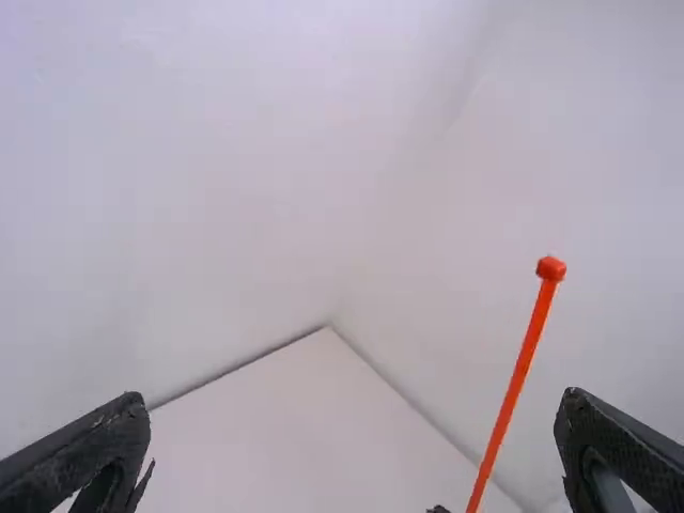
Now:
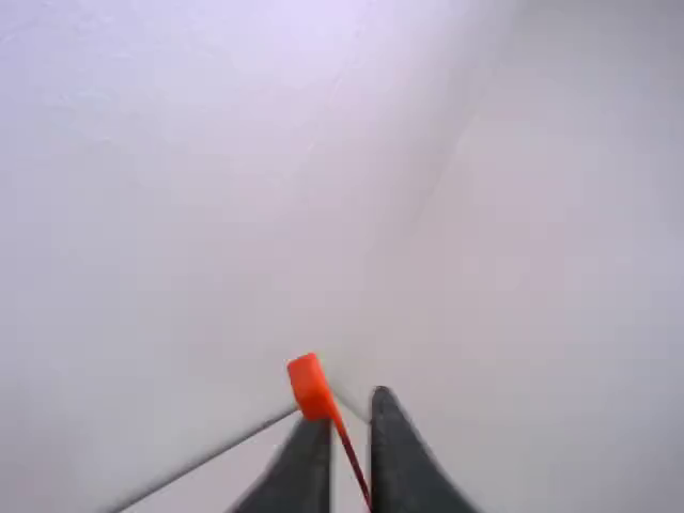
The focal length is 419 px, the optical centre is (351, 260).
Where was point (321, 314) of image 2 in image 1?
[326, 249]
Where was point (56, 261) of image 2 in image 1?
[77, 167]
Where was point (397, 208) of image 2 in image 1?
[410, 147]
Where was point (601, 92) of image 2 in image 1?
[635, 36]
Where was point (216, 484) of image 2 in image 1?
[219, 403]
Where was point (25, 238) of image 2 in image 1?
[47, 140]
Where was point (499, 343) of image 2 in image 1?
[498, 289]
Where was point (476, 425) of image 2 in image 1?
[466, 365]
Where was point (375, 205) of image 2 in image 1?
[390, 141]
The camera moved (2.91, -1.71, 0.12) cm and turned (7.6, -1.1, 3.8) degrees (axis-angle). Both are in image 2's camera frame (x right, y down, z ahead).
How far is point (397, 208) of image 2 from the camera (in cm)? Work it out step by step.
Match in image 1: (410, 147)
Lens distortion: small
Without the rotation = (410, 147) rotated by (-7.6, 1.1, -3.8) degrees = (411, 201)
Shift in x = 411 − 397 = 14 px
Pixels from centre = 411 − 351 = 60 px
Depth = (focal length × move right − pixels from centre × move ahead) / shift = (419 × 2.91 − 60 × 0.12) / 14 = (1219.29 − 7.2) / 14 = 1212.09 / 14 = 86.6 cm
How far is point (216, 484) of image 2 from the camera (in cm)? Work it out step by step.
Match in image 1: (219, 403)
Lens distortion: small
Without the rotation = (219, 403) rotated by (-7.6, 1.1, -3.8) degrees = (233, 476)
Shift in x = 233 − 216 = 17 px
Pixels from centre = 233 − 351 = -118 px
Depth = (focal length × move right − pixels from centre × move ahead) / shift = (419 × 2.91 − (-118) × 0.12) / 17 = (1219.29 − (-14.16)) / 17 = 1233.45 / 17 = 72.6 cm
